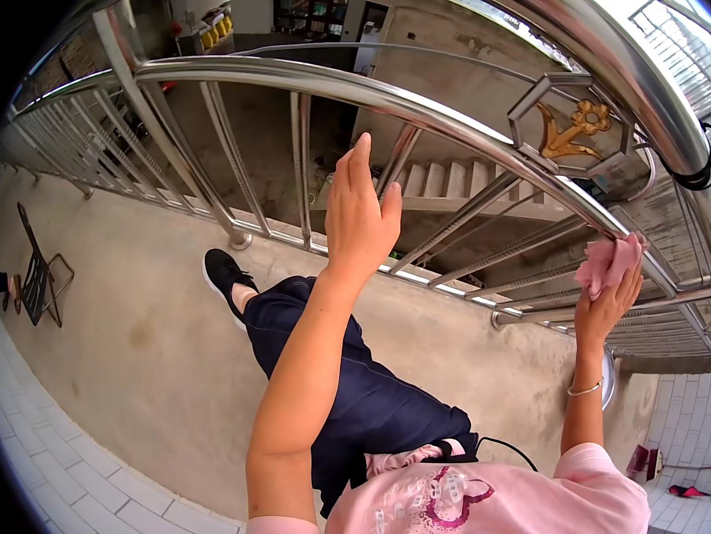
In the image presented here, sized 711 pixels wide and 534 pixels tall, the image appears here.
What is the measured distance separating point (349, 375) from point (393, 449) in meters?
0.173

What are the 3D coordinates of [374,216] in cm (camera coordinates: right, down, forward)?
(1.8, -4.8, 26.2)

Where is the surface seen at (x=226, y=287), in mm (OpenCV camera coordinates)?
(-306, 44, 599)

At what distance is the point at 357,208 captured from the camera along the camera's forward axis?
0.846 ft

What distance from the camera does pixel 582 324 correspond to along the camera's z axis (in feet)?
0.948

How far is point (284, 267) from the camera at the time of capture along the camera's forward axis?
2.941 feet

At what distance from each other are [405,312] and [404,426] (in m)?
0.603

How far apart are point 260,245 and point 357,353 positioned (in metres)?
0.663

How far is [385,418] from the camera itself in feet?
1.053

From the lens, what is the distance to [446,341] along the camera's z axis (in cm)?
92.6

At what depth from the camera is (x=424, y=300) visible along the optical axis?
945 mm

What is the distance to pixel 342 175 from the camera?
0.900ft

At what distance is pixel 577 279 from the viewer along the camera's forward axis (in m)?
0.305

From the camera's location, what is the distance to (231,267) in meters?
0.647

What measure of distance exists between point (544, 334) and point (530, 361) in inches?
5.65

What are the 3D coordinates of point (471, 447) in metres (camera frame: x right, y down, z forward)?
(0.208, 0.337, 0.396)
